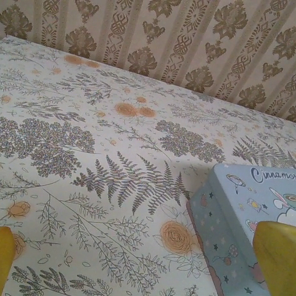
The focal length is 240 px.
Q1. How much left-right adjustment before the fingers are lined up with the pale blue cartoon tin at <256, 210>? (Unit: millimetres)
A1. Right by 124 millimetres.

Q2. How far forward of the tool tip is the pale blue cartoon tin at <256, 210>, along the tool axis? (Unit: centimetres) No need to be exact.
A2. Roughly 12 centimetres.

